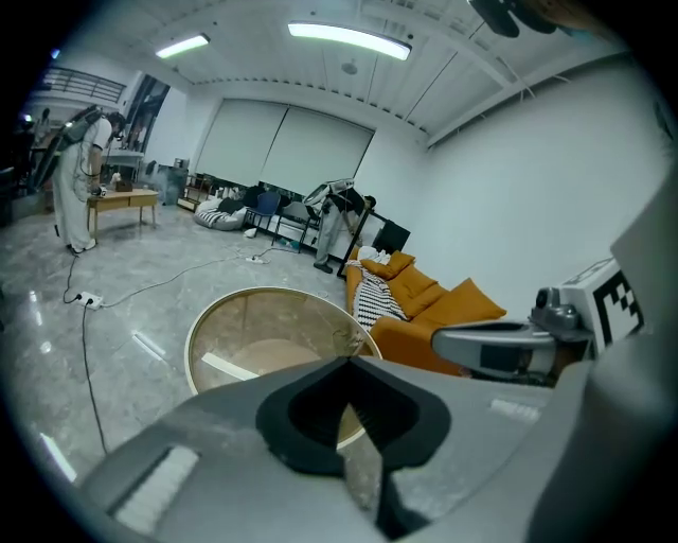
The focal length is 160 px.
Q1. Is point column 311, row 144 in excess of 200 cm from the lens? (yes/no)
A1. Yes

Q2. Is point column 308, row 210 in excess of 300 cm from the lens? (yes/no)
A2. No

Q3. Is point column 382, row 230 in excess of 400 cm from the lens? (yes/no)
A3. No

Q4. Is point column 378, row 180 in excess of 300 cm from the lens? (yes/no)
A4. No

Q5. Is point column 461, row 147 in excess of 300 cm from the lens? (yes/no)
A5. No

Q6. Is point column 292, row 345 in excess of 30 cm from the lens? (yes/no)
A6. Yes

